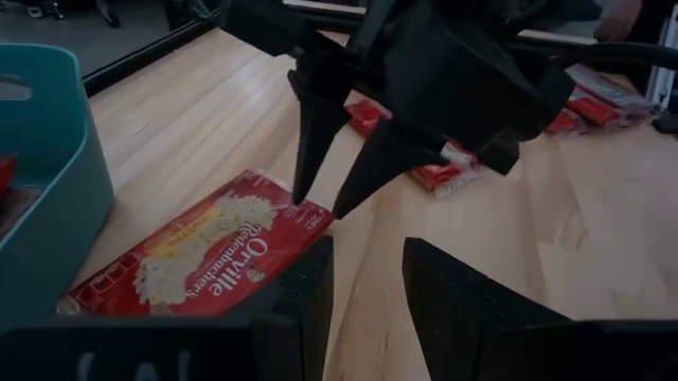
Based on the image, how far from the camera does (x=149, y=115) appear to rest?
0.392 metres

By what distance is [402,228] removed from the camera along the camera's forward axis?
0.936ft

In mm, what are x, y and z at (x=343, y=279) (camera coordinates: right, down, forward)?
(2, 62, 246)

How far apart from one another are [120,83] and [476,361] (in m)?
0.528

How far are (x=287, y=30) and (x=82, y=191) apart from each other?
0.633 feet

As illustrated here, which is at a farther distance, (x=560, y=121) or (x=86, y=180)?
(x=560, y=121)

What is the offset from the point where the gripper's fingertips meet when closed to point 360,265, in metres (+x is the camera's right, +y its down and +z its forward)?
(0.004, 0.034, 0.146)

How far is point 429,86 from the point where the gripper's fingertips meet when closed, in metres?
0.061

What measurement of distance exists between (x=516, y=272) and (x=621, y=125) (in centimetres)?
29.9

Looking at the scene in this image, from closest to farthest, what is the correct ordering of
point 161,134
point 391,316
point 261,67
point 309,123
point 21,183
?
1. point 309,123
2. point 391,316
3. point 21,183
4. point 161,134
5. point 261,67

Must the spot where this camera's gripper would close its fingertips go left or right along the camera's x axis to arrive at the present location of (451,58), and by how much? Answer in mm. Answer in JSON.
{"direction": "right", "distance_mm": 27}

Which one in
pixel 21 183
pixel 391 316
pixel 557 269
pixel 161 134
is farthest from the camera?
pixel 161 134

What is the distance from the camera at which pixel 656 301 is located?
245 millimetres

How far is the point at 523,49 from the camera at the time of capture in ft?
1.853

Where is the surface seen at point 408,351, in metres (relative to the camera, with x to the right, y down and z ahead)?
(0.041, 0.097, 0.210)

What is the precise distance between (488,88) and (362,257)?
17.0cm

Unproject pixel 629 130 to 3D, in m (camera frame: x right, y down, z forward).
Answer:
(0.357, -0.078, 0.420)

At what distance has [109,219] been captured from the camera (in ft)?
0.898

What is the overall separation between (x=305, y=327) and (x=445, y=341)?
32mm

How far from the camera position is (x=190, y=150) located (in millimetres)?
349

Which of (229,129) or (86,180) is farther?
(229,129)

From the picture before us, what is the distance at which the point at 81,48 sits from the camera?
2.506 meters

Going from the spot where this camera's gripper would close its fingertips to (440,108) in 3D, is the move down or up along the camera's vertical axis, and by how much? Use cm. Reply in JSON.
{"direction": "up", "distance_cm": 5.0}

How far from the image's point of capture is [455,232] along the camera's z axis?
284 millimetres

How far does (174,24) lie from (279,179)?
2.987m

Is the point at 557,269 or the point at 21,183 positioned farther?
the point at 21,183

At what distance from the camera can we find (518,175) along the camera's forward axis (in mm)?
344
